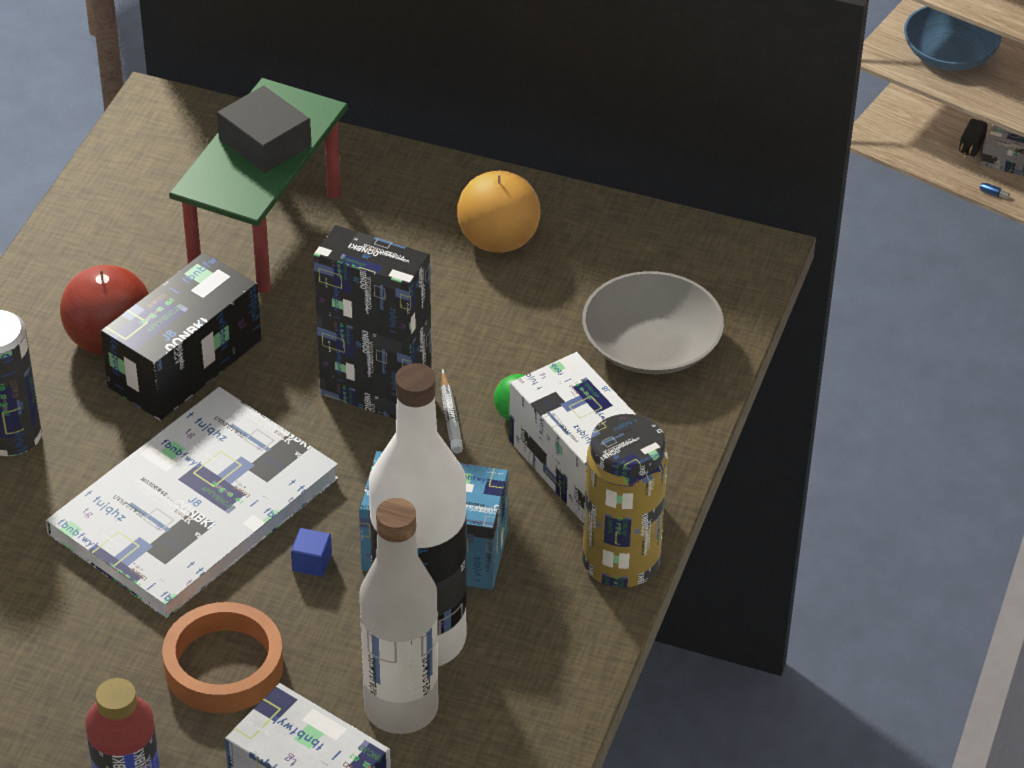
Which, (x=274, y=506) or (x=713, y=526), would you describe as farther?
(x=713, y=526)

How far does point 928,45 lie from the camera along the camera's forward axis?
3806 mm

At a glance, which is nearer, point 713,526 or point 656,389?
point 656,389

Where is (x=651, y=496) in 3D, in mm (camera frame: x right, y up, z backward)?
(113, -91, -2320)

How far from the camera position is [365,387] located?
252.0cm

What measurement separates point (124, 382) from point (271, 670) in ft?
1.18

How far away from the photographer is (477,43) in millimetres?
2753

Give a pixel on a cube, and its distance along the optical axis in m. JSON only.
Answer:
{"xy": [311, 552], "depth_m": 2.386}

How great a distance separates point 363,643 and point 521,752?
159 mm

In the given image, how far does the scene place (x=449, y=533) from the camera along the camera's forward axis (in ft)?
7.32

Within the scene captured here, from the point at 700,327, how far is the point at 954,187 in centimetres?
131.1

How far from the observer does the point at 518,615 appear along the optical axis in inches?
93.54

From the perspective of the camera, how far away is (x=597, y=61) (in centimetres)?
271.6

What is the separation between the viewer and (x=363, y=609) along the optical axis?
220.3cm

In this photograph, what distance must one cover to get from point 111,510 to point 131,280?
236 mm

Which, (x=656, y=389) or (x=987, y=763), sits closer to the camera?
(x=987, y=763)

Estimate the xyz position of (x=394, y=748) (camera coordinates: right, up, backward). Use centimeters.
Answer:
(-9.4, -29.0, -227.8)

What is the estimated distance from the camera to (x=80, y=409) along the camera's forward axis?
2537 mm

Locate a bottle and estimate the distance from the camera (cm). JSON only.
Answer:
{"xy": [399, 627], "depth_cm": 219.4}
